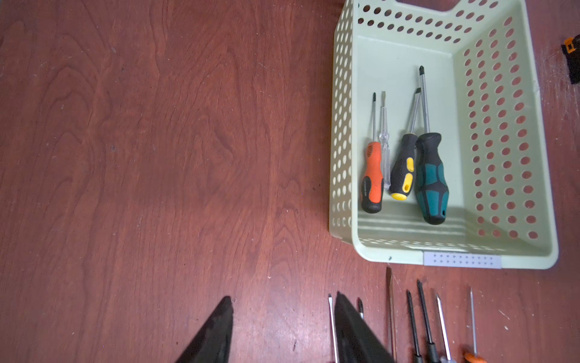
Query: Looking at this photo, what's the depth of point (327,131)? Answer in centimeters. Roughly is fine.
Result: 27 centimeters
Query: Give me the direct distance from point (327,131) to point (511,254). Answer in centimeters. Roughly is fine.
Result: 22 centimeters
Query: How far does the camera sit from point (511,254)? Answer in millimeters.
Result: 197 millimeters
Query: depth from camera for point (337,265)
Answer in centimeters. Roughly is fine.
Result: 25 centimeters
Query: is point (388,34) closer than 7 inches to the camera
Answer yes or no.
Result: no
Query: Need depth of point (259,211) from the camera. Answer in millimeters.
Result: 246 millimeters
